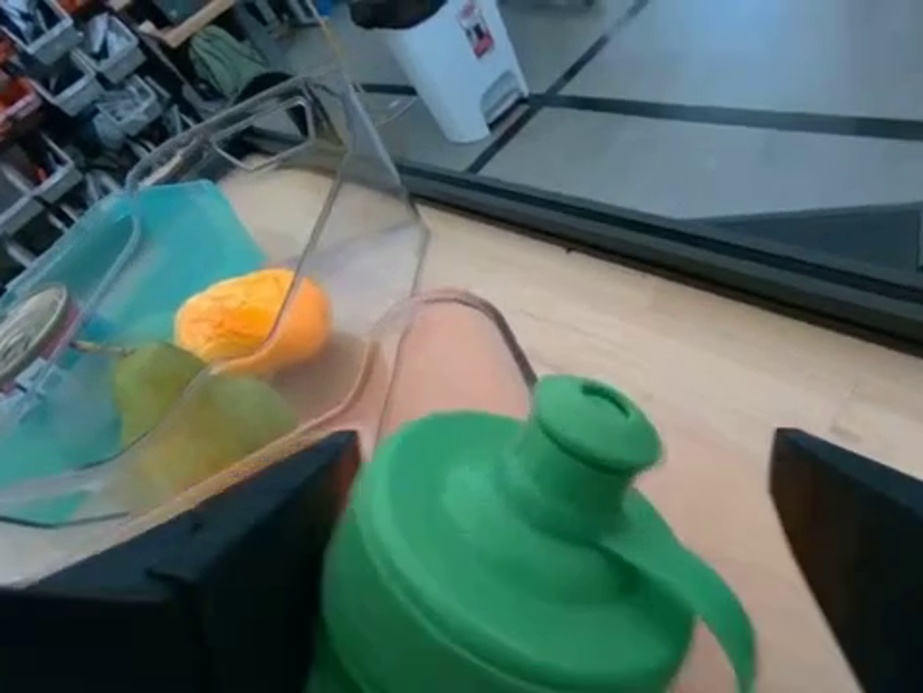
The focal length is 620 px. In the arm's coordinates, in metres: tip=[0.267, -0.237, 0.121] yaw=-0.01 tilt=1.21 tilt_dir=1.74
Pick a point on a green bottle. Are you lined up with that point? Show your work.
Green bottle: pixel (520, 539)
Spot straight below the gripper: (710, 674)
Gap right in the picture ~ 0.001 m
Gap up in the picture ~ -0.027 m (as if seen from straight overhead; perspective puts the point's pixel above the landing spot)
Picture right, in the arm's axes = (cos(yaw), sin(yaw)) = (cos(-0.01), sin(-0.01)) = (1.000, -0.010)
Picture up, in the arm's axes = (-sin(yaw), cos(yaw)) = (0.010, 1.000)
Move = gap right * picture right + gap up * picture up = 0.001 * (1.000, -0.010) + (-0.027) * (0.010, 1.000) = (0.001, -0.027) m
New position = tip + move = (0.267, -0.237) + (0.001, -0.027) = (0.268, -0.264) m
Distance to move = sqrt(0.001**2 + (-0.027)**2) = 0.027 m
Lined up (within 0.02 m)? 0.027 >= 0.02, so no
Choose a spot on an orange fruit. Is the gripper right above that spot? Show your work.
Orange fruit: pixel (247, 316)
Spot straight below the gripper: (710, 674)
Gap right in the picture ~ -0.187 m
Gap up in the picture ~ 0.183 m
Picture right, in the arm's axes = (cos(yaw), sin(yaw)) = (cos(-0.01), sin(-0.01)) = (1.000, -0.010)
Picture up, in the arm's axes = (-sin(yaw), cos(yaw)) = (0.010, 1.000)
Move = gap right * picture right + gap up * picture up = -0.187 * (1.000, -0.010) + 0.183 * (0.010, 1.000) = (-0.185, 0.185) m
New position = tip + move = (0.267, -0.237) + (-0.185, 0.185) = (0.082, -0.052) m
Distance to move = sqrt((-0.185)**2 + 0.185**2) = 0.262 m
Lined up (within 0.02 m)? 0.262 >= 0.02, so no
